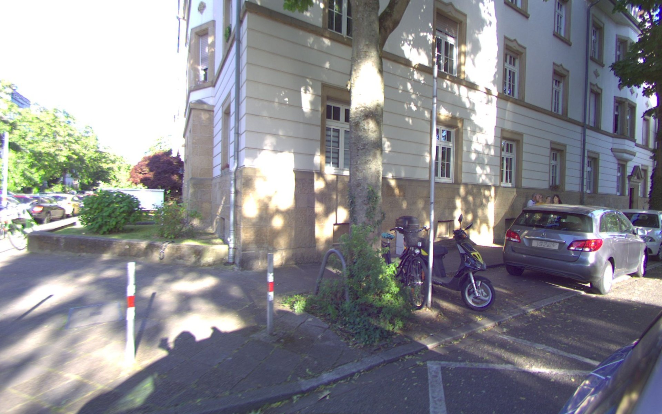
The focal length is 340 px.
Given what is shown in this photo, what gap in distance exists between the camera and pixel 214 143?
11.3 metres

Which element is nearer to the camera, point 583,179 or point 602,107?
point 583,179

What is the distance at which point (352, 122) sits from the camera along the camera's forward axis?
4.81 metres

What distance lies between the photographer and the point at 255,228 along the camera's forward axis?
6.86 m

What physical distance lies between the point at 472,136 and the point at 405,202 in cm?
372

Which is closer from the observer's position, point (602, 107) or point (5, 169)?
point (602, 107)

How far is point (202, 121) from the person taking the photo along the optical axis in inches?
445

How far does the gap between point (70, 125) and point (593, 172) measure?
61.1 meters

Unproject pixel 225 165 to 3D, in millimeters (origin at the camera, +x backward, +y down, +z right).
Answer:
(-8775, -934, -2590)

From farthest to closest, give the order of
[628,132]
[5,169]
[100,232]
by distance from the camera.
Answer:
[5,169], [628,132], [100,232]

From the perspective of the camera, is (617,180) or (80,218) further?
(617,180)

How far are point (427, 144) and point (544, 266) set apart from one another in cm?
449

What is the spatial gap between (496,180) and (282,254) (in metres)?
8.43

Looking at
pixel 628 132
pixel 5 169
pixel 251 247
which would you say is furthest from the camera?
pixel 5 169

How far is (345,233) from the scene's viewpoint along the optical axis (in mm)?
4331

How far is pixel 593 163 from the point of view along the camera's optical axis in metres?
17.2

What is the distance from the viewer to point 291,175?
24.0 ft

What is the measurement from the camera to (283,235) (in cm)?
722

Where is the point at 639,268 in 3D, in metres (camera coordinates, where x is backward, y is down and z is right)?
(-7.71, 1.42, 7.05)

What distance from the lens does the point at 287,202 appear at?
7.27m

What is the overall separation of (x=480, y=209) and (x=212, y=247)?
8.57 metres

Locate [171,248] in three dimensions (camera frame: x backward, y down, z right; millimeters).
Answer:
(-7250, 922, -3286)

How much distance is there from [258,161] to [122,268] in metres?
3.27
